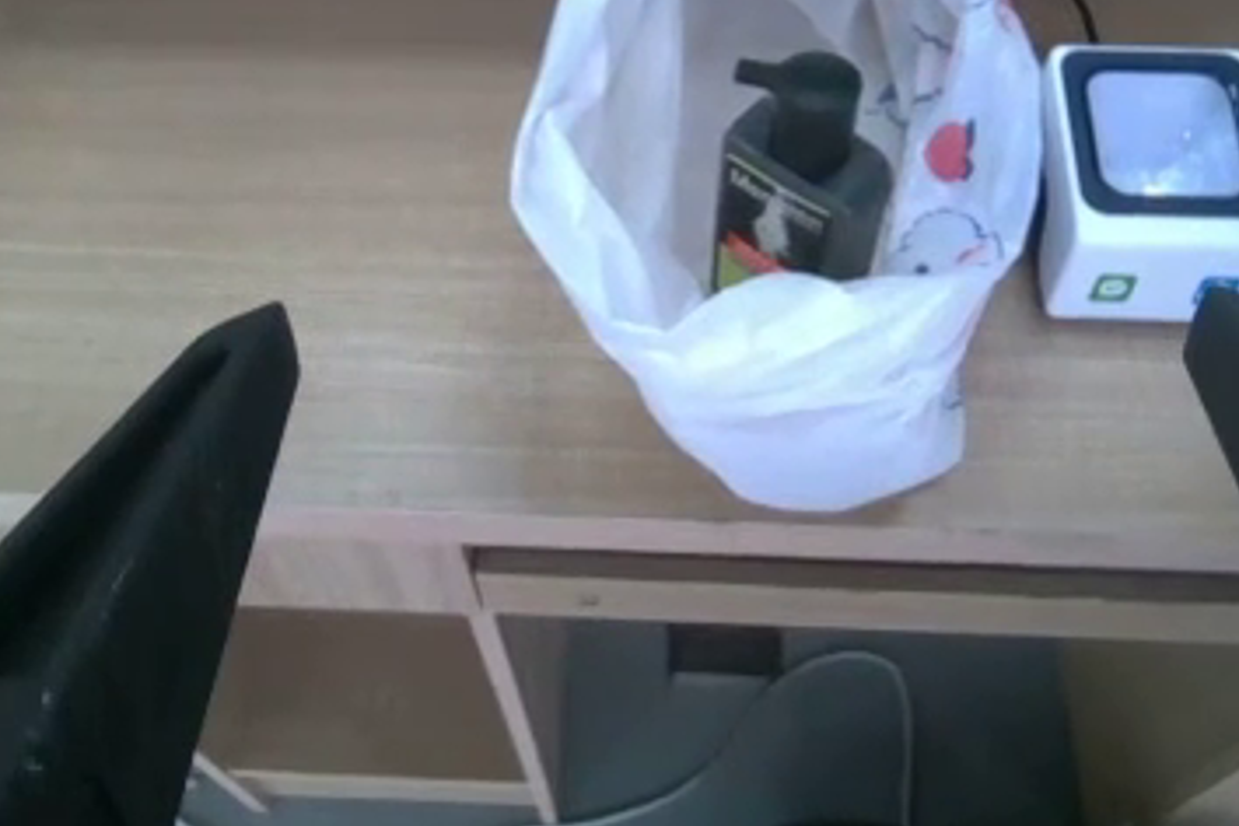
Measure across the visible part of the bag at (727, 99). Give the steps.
Actual span ≈ 20.7 cm
Edge pixels: (548, 47), (1032, 188)
Apparent span = sqrt((1032 - 548)^2 + (188 - 47)^2) = 504 px
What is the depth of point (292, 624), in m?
1.03
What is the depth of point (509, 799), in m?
1.02
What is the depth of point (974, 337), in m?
0.51
